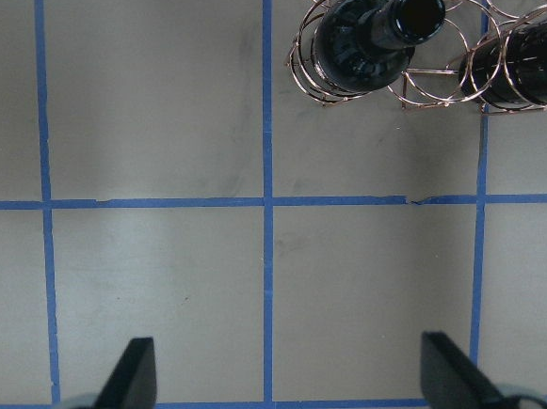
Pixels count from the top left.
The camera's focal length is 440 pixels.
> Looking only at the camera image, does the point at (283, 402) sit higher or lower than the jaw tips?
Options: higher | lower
lower
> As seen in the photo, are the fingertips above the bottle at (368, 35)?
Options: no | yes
no
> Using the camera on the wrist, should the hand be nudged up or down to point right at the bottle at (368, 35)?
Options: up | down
up
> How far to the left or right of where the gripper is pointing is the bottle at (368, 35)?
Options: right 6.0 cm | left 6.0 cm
right 6.0 cm
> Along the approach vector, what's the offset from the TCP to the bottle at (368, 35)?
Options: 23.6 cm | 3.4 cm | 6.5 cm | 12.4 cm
12.4 cm
